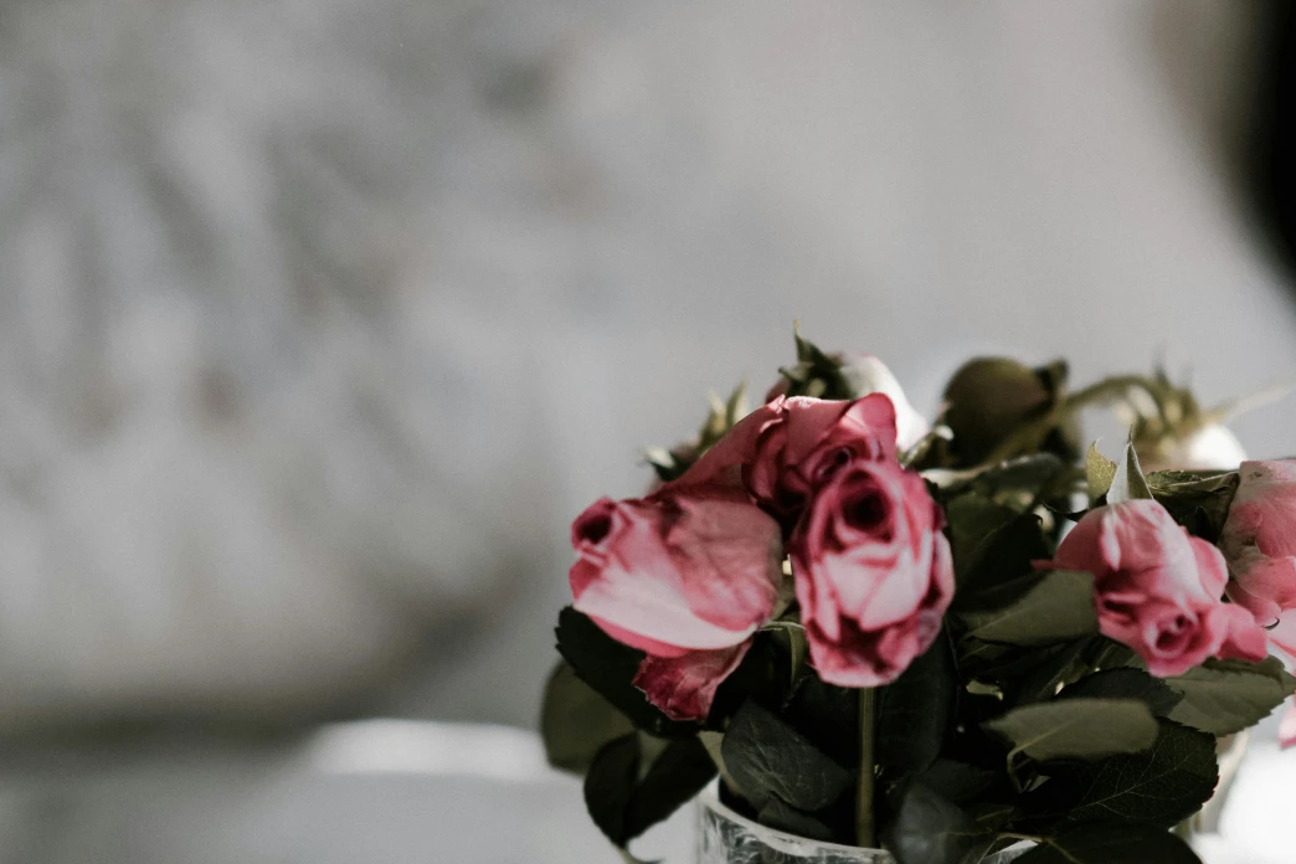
* **real length of the green leaf at [1130, 785]:** 4.3 cm
* **the green leaf at [1130, 785] depth:** 102.8 cm
